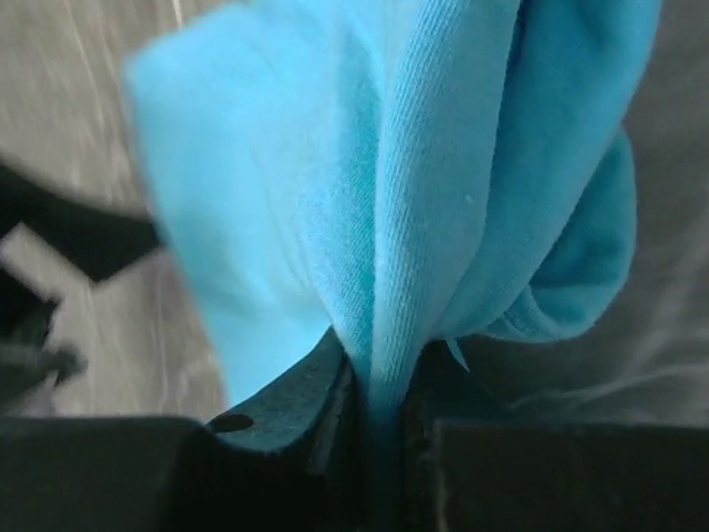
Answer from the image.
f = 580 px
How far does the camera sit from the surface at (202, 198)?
27.1 cm
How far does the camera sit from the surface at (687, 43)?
12.5 cm
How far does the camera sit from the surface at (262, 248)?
24.8 cm
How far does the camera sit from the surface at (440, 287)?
9.8 cm
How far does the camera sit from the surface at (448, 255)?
9.7 cm
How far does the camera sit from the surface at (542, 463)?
3.2 cm
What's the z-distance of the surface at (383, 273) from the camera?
9.7 cm
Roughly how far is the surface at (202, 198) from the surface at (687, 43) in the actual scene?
20.8 cm
